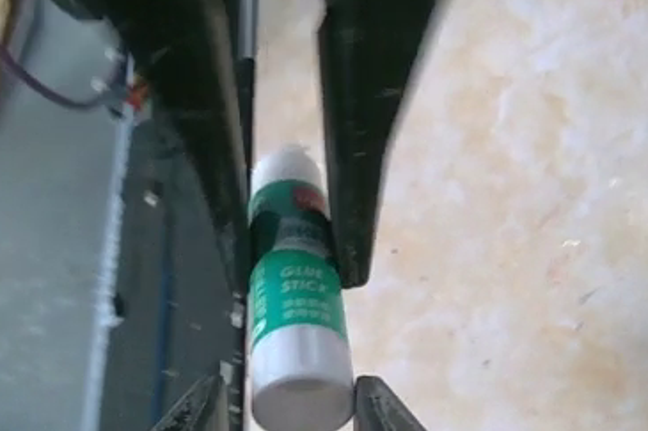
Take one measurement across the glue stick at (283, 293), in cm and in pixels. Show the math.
True size: about 1.8 cm
Edge pixels: (249, 294), (340, 292)
Size in pixels = sqrt((340 - 249)^2 + (294 - 292)^2) = 91 px
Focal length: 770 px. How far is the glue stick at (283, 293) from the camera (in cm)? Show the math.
Depth = focal length * true size / size in pixels = 770 * 1.8 / 91 = 15.2 cm
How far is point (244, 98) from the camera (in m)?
0.477
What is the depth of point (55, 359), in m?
0.515
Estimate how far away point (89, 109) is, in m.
0.604
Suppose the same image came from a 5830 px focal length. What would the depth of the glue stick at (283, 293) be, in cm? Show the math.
Depth = focal length * true size / size in pixels = 5830 * 1.8 / 91 = 115.3 cm
